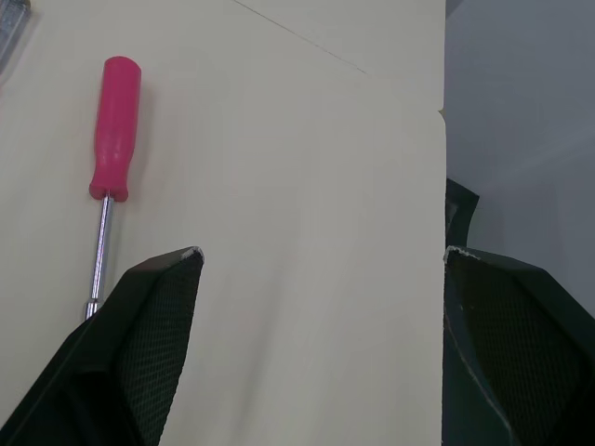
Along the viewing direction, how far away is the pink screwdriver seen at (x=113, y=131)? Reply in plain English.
Around 19.8 cm.
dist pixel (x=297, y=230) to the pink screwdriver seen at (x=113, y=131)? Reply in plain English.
It's about 12.3 cm.
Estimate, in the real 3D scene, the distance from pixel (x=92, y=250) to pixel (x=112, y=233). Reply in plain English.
Around 1.3 cm, point to point.
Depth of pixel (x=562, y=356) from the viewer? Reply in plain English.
Close to 5.9 cm.
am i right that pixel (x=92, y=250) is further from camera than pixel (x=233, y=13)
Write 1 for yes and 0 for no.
0
